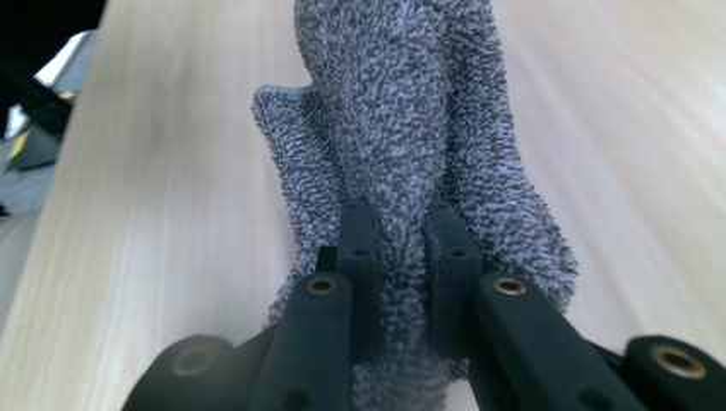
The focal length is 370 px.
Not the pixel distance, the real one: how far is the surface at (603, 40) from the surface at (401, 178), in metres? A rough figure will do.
0.22 metres

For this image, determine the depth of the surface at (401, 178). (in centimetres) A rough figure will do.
9 centimetres

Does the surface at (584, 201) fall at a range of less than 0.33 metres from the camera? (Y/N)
Y

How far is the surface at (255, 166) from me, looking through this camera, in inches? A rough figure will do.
9 inches

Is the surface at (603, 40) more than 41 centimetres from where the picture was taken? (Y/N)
N

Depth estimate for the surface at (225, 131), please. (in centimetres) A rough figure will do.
24 centimetres

